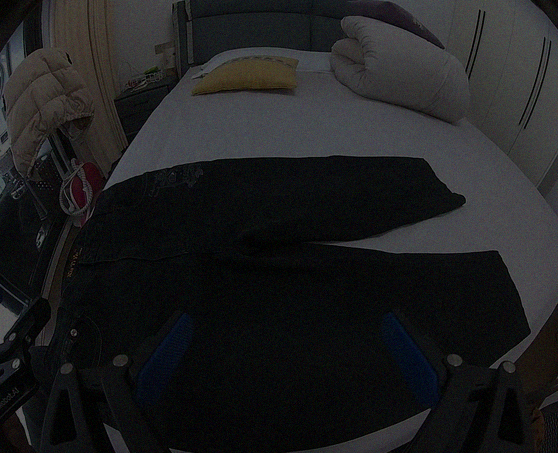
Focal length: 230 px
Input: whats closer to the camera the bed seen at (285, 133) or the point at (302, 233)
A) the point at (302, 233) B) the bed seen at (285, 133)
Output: A) the point at (302, 233)
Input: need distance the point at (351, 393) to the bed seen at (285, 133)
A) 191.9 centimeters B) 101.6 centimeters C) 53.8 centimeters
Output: C) 53.8 centimeters
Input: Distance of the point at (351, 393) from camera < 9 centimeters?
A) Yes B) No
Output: B) No
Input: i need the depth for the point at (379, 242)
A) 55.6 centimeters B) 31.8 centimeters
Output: B) 31.8 centimeters
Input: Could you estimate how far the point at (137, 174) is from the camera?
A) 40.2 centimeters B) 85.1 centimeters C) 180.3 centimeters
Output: A) 40.2 centimeters
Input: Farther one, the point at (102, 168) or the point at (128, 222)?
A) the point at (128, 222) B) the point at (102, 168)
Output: B) the point at (102, 168)
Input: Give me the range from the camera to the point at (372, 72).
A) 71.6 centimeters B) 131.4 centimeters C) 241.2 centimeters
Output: A) 71.6 centimeters
